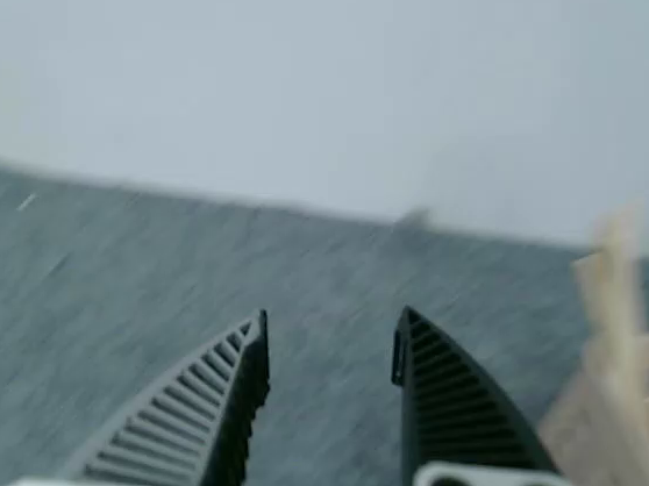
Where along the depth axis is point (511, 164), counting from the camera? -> About 17.7 inches from the camera.
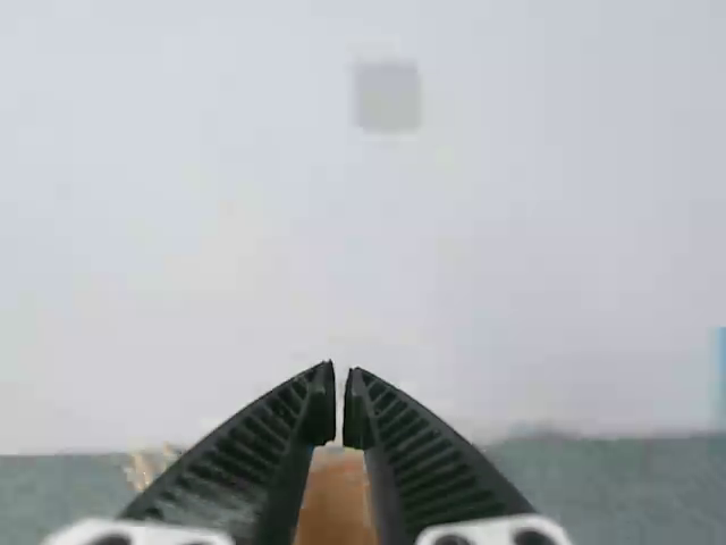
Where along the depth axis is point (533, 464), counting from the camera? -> About 18.5 inches from the camera.
